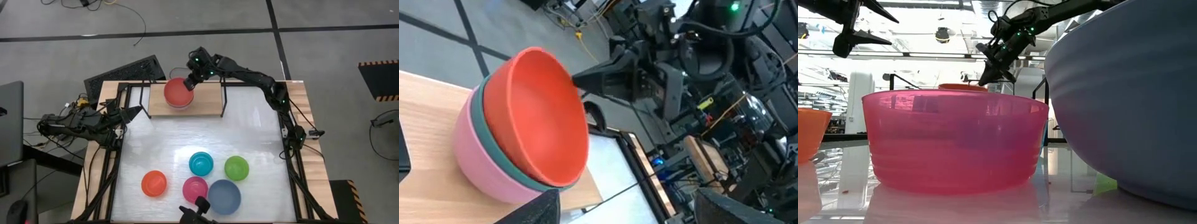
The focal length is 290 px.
The pale pink plastic bowl seen at (482, 167) is how far from the camera in cm? Tell me briefly.
Answer:
22.9 cm.
Which side of the fingers is the pale pink plastic bowl seen at (482, 167) on, and how far over in cm? Tell me briefly.
Answer:
Something like 10.5 cm to the left.
How far laterally do the gripper fingers have to travel to be aligned with the dark green plastic bowl seen at (506, 153) in cm? Tell me briefly.
Answer:
Looks like 8.3 cm to the left.
After a 20 cm push forward along its pointing axis, is the end effector still shy of the dark green plastic bowl seen at (506, 153)?
Answer:
No
